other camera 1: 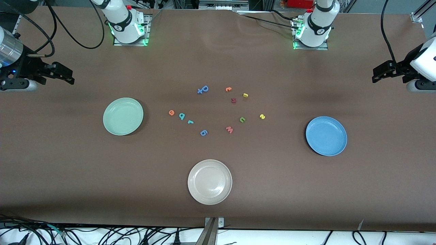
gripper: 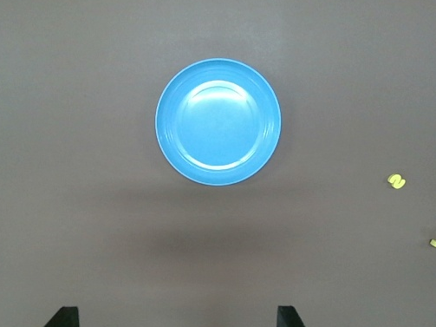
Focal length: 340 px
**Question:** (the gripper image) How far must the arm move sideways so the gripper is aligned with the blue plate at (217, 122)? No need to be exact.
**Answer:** 0.04 m right

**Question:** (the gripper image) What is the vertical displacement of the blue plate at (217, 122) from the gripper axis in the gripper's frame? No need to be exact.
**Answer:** 0.13 m up

